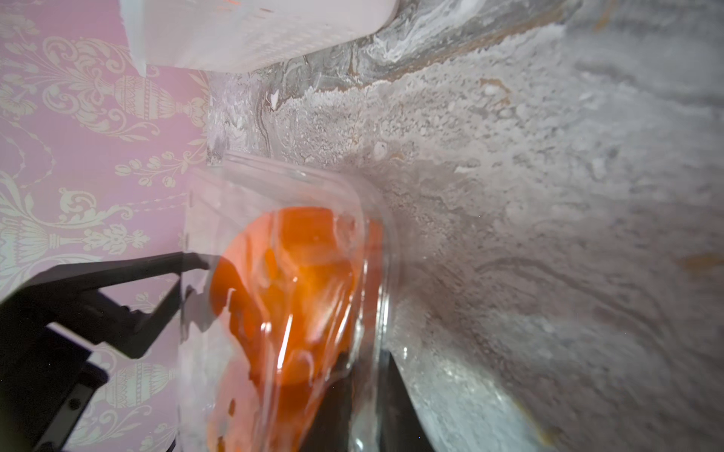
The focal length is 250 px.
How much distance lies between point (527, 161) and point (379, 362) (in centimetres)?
8.7

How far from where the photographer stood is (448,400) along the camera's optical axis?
0.109 metres

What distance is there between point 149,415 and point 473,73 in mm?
830

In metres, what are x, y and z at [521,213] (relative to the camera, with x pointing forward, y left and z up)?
(0.089, -0.056, 0.003)

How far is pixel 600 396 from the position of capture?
0.240 ft

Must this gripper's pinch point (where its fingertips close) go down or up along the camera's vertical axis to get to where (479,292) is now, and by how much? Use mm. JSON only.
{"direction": "up", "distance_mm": 25}

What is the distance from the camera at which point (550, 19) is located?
0.084 m

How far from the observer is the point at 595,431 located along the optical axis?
0.242 ft

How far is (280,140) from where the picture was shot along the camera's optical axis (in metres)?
0.252

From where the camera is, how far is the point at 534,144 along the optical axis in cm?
8.7

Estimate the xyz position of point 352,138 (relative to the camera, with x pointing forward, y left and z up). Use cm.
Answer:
(16.4, 0.6, 5.0)

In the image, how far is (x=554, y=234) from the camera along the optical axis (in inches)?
3.23

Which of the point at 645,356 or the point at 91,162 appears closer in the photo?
the point at 645,356

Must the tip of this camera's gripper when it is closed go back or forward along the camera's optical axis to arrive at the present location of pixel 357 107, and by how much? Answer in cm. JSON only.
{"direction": "forward", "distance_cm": 6.6}

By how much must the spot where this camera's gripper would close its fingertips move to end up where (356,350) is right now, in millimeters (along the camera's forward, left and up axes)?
(-6, 3, 8)

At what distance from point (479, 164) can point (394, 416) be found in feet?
0.281

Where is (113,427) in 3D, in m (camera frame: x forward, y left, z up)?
(0.524, 0.513, -0.397)

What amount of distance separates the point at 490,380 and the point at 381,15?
0.160 meters

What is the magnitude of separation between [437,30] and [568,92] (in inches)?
2.55

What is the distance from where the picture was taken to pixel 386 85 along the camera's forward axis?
0.141m

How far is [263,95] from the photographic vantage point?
0.292 m

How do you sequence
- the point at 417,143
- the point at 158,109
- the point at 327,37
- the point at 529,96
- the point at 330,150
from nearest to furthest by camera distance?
the point at 529,96, the point at 417,143, the point at 327,37, the point at 330,150, the point at 158,109

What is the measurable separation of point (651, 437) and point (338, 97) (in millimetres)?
195

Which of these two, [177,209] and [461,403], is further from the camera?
[177,209]

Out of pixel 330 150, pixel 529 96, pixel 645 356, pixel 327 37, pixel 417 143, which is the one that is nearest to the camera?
pixel 645 356

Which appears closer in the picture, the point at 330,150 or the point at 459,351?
the point at 459,351

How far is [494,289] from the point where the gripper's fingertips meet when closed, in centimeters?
5.6
